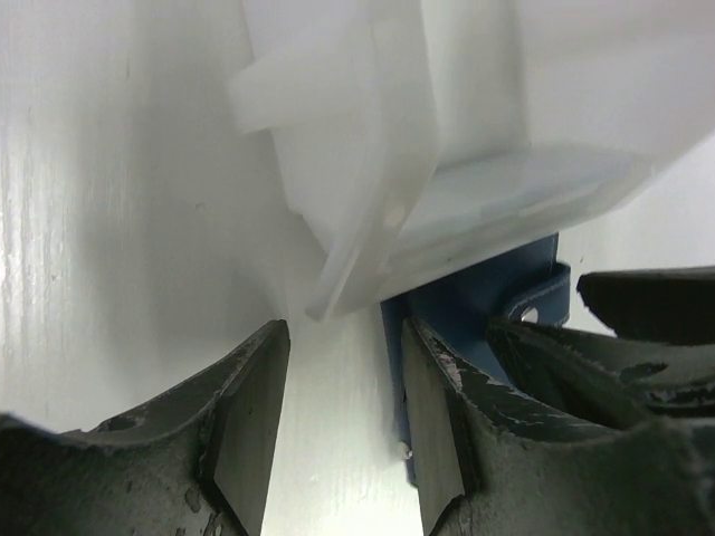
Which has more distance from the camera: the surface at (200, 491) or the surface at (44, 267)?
The surface at (44, 267).
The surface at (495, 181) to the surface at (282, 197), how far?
67 millimetres.
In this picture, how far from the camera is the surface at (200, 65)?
124 millimetres.
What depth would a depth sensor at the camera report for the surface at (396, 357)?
167 millimetres.
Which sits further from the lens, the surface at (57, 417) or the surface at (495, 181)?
The surface at (495, 181).
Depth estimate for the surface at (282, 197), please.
141 millimetres.
